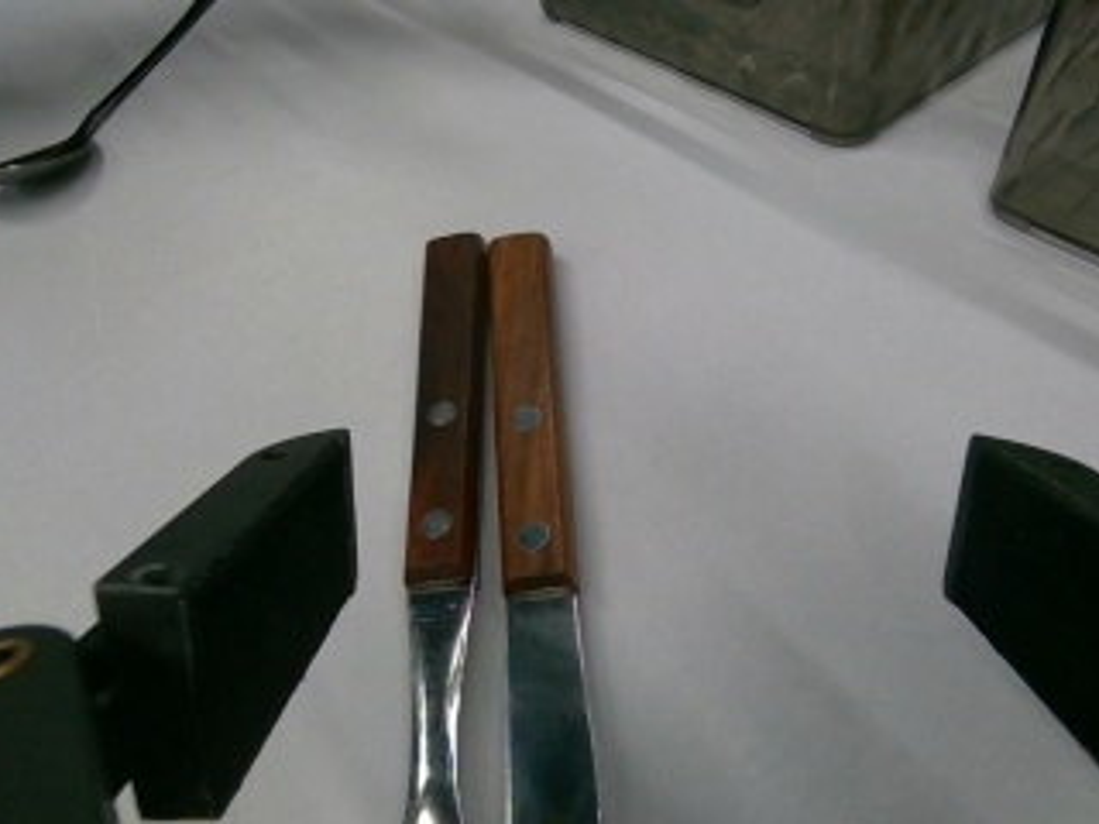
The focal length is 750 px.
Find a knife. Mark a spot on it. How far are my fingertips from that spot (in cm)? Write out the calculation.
Where the fingertips would meet: at (635, 456), depth ≈ 11.2 cm
Knife: at (441, 527), depth ≈ 13.9 cm
Ahead = object depth - fingertip depth = 13.9 - 11.2 = 2.7 cm
Right of the fingertips ≈ -3.4 cm
Down from the fingertips ≈ 1.5 cm
Distance = √(ahead² + right² + down²) = √(2.7² + (-3.4)² + 1.5²) = 4.6 cm
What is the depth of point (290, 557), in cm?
7.7
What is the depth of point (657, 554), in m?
0.14
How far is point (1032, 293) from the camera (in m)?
0.17
